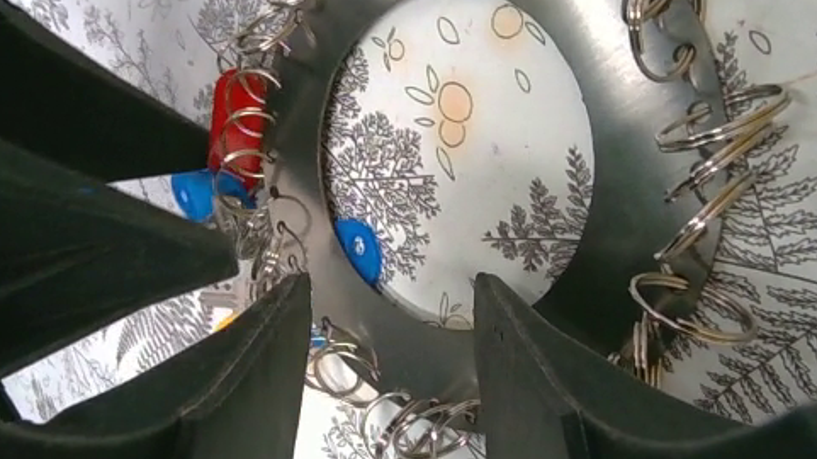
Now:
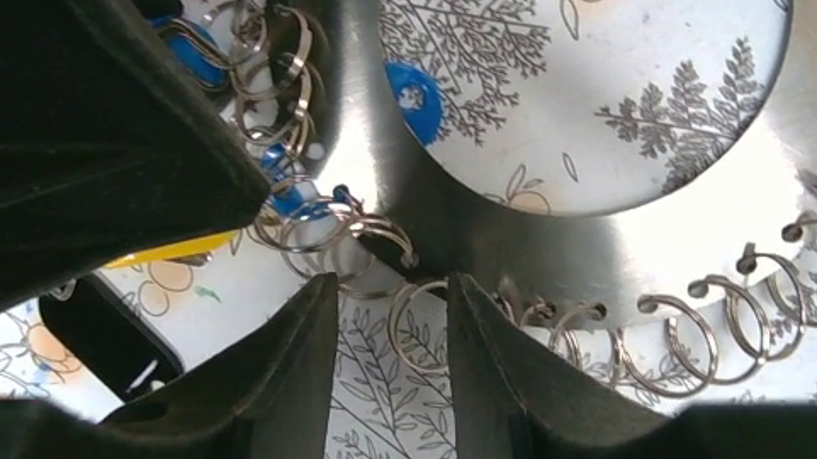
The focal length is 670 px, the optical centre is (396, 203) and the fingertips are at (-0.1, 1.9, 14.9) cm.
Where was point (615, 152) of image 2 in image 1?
[505, 270]
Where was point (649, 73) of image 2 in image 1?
[511, 196]
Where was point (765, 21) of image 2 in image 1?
[582, 127]
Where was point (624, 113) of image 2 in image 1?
[502, 234]
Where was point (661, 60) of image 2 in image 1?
[516, 182]
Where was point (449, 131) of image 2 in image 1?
[393, 272]
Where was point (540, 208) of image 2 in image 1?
[466, 327]
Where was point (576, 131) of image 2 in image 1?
[473, 257]
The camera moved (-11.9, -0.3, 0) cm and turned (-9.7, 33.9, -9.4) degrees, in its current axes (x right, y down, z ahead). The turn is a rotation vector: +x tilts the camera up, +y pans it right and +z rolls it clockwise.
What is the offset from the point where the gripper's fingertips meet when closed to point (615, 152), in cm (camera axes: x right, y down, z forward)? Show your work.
Match in image 1: (505, 270)
Lens distortion: small
Without the rotation = (505, 270) rotated by (9.7, -33.9, 9.4) degrees = (86, 137)
Parallax in x = 86 - 615 = -529 px
Pixels from centre = 86 - 396 = -310 px
Depth = (focal length · move right - pixels from centre · move ahead) / parallax = (670 · (-11.9) - (-310) · 0) / (-529) = (-7973 - 0) / (-529) = -7973 / (-529) = 15.1 cm
Right of the camera = (x - centre x) · depth / focal length = (615 - 396) · 15.1 / 670 = 4.9 cm
Down from the camera = (y - centre y) · depth / focal length = (152 - 203) · 15.1 / 670 = -1.1 cm
Offset = (right, down, depth) - fingertips = (4.9, -1.1, 15.1) - (-0.1, 1.9, 14.9) = (5.0, -3.0, 0.2) cm
Would closing now pinch that exact spot? no
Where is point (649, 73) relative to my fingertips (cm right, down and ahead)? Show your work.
Match in image 1: (511, 196)
Lens distortion: small
Without the rotation = (511, 196) rotated by (9.7, -33.9, 9.4) degrees = (105, 58)
Parallax in x = 105 - 649 = -544 px
Pixels from centre = 105 - 396 = -291 px
Depth = (focal length · move right - pixels from centre · move ahead) / parallax = (670 · (-11.9) - (-291) · 0) / (-544) = (-7973 - 0) / (-544) = -7973 / (-544) = 14.7 cm
Right of the camera = (x - centre x) · depth / focal length = (649 - 396) · 14.7 / 670 = 5.6 cm
Down from the camera = (y - centre y) · depth / focal length = (73 - 203) · 14.7 / 670 = -2.9 cm
Offset = (right, down, depth) - fingertips = (5.6, -2.9, 14.7) - (-0.1, 1.9, 14.9) = (5.7, -4.8, -0.2) cm
Would closing now pinch that exact spot? no
